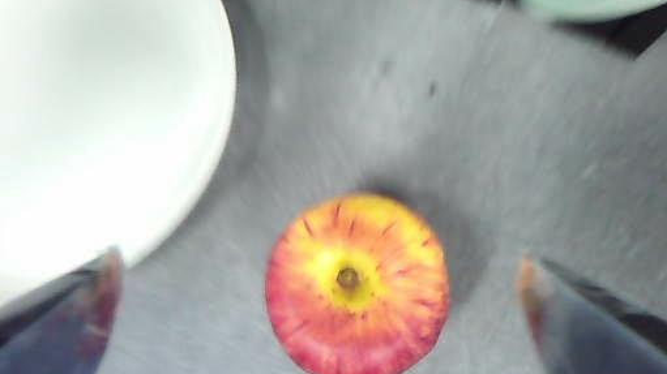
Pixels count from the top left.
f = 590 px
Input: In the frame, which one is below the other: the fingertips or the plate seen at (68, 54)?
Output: the fingertips
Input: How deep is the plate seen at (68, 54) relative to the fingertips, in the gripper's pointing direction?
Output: 18.4 cm
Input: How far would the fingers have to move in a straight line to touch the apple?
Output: 7.6 cm
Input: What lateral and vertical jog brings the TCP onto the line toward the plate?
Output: 12.9 cm left, then 1.1 cm up
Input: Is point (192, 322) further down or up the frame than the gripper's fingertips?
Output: down
